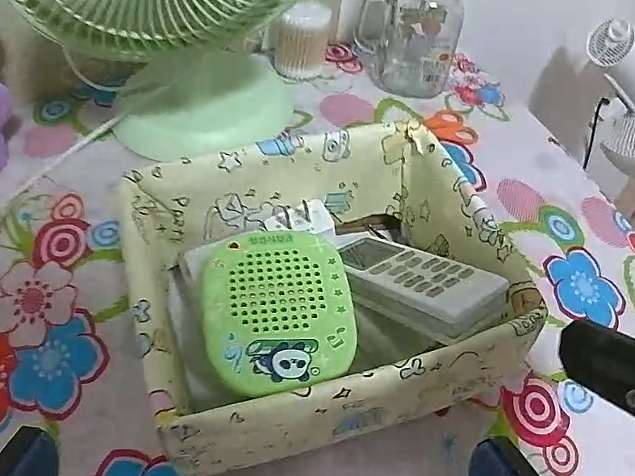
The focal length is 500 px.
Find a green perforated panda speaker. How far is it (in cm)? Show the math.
Location: (275, 292)
Edge pixels: (202, 323), (350, 298)
Size in the image = sqrt((350 - 202)**2 + (323 - 298)**2) = 150 px
Physical size ~ 7.3 cm
Distance from the camera = focal length * physical size / size in the image = 500 * 7.3 / 150 = 24.3 cm
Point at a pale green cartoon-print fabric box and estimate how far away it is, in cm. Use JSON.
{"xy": [382, 169], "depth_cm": 31.5}
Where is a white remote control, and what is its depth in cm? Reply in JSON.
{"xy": [427, 292], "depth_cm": 23.1}
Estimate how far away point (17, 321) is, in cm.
32.4
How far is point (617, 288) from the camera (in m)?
0.351
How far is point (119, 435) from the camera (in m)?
0.282
